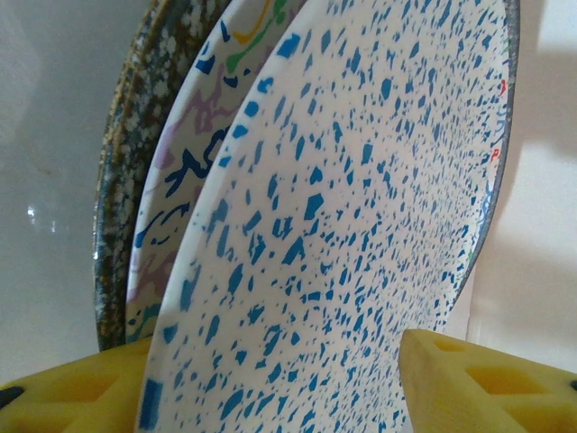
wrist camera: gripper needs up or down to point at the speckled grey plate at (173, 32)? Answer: up
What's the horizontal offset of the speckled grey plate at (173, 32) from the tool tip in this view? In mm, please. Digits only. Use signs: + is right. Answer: -24
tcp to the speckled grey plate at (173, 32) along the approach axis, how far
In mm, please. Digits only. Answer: 9
